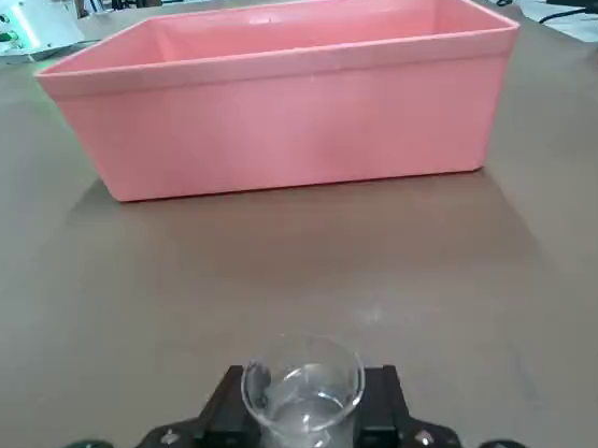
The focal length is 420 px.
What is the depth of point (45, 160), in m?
0.424
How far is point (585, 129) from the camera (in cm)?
37.5
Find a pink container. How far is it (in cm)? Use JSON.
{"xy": [360, 87], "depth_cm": 27.7}
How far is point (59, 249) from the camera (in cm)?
29.2
